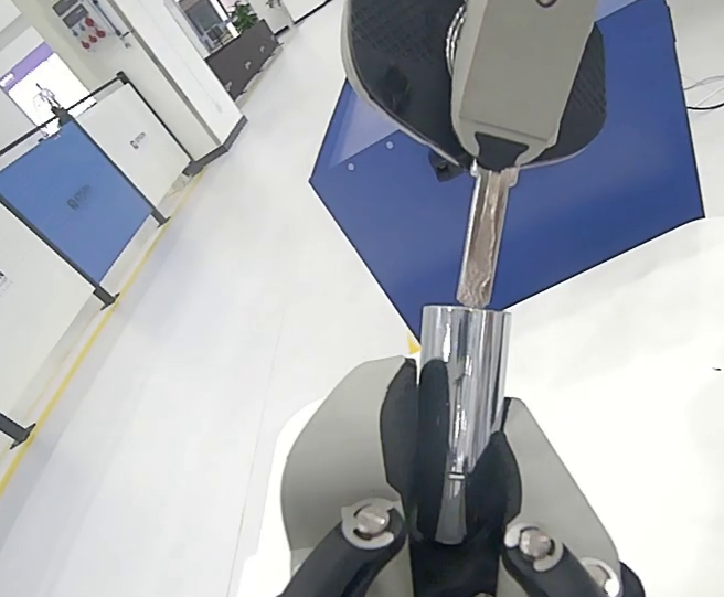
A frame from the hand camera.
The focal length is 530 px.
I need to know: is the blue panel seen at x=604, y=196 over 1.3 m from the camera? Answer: Nope
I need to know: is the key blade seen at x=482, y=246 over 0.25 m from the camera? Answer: Nope
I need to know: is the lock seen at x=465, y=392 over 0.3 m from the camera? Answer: Nope
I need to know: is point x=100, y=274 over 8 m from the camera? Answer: Nope
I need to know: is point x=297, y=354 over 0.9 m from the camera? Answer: Yep
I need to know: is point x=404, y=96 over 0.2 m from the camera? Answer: Nope
